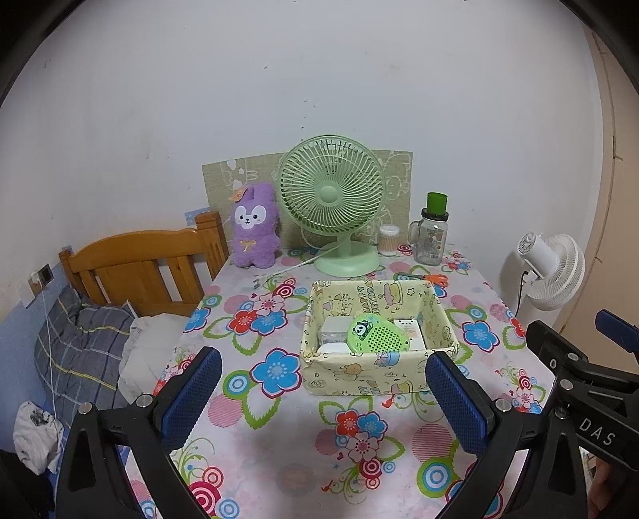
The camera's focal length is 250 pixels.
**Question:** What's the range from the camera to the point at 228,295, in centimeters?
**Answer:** Approximately 54.9 cm

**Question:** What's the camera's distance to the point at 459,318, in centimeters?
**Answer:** Approximately 43.4 cm

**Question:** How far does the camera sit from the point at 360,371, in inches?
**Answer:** Approximately 10.8 in

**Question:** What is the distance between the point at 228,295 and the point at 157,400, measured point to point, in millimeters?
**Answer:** Approximately 511 mm

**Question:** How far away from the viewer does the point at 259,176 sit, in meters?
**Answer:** Approximately 0.625 m

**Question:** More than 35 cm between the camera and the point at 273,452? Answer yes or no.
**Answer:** No

